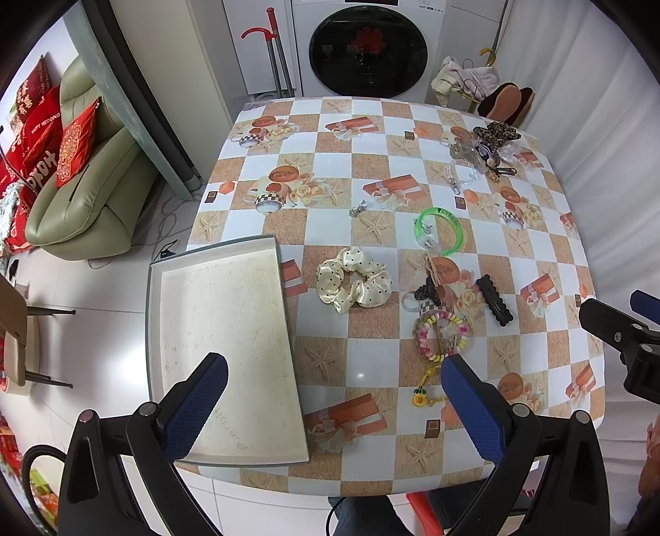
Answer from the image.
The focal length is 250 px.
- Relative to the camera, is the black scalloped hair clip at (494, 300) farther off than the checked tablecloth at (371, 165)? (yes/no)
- no
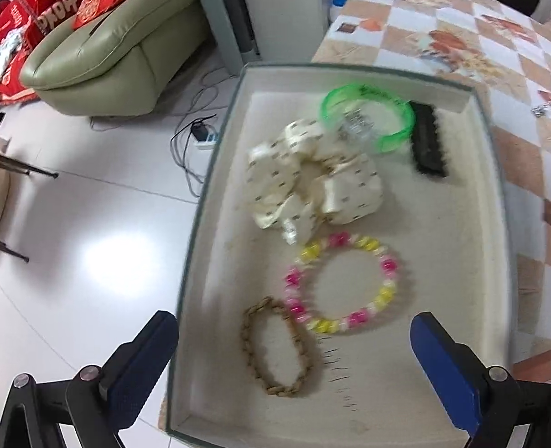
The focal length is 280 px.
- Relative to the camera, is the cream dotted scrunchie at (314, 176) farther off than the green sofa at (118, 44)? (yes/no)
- no
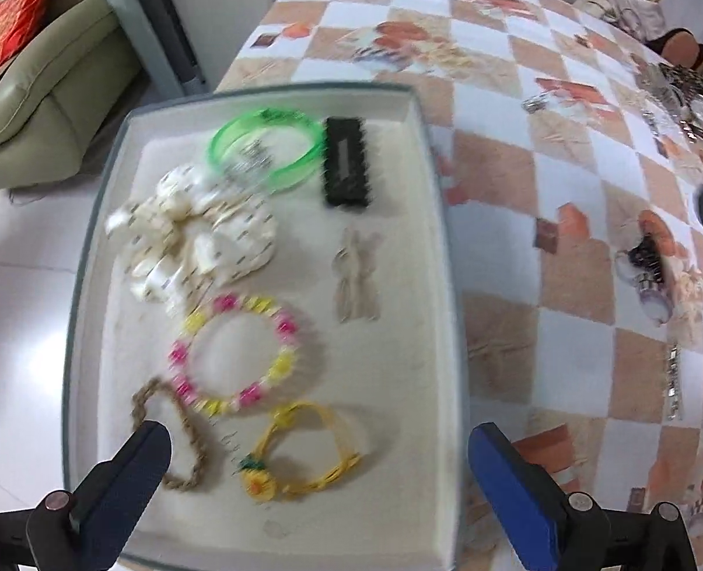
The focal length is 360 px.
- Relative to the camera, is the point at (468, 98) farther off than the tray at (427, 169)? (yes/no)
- yes
